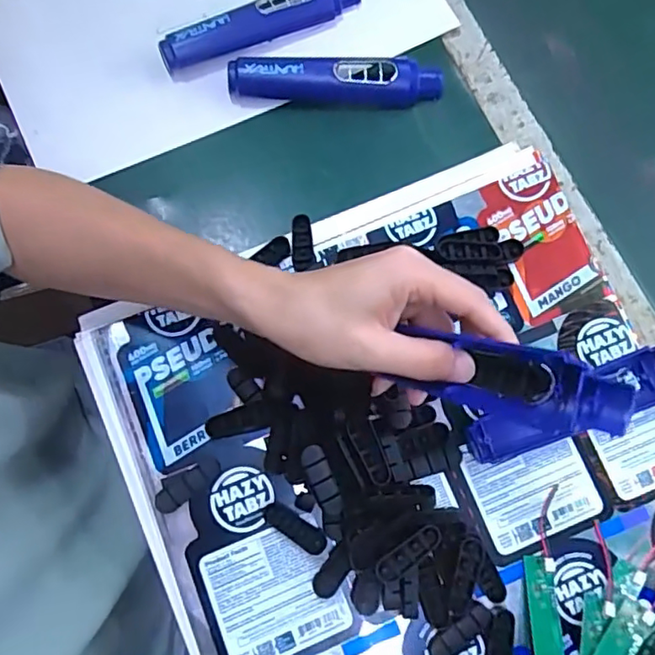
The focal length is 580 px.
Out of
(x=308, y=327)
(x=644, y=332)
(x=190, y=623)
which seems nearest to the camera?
(x=308, y=327)

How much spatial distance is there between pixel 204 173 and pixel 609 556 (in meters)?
0.42

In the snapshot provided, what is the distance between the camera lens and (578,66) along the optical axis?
51.7 cm

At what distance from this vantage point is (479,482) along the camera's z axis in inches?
16.24

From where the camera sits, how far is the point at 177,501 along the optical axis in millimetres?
392

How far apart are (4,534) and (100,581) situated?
87 millimetres

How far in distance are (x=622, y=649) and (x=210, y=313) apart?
1.109 feet

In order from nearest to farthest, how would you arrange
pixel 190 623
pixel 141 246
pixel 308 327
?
pixel 308 327 < pixel 141 246 < pixel 190 623

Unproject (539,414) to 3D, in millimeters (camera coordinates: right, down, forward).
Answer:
(108, 45, 297)

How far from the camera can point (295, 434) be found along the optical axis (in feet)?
1.31

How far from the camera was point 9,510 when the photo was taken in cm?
38.8

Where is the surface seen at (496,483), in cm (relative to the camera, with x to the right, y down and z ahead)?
(12.0, 11.1, 41.2)

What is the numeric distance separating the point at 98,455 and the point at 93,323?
0.18 meters

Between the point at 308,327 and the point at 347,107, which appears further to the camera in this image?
the point at 347,107

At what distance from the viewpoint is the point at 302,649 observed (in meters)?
0.38

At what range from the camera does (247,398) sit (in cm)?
40.8

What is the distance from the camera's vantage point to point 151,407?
0.41 meters

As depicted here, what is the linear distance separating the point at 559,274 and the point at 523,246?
37 mm

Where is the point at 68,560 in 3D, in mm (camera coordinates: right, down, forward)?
(-187, 169, 420)

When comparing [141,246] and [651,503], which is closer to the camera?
[141,246]

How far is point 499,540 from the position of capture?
405 mm

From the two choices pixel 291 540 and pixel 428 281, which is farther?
pixel 291 540

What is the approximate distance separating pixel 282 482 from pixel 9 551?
0.581 ft
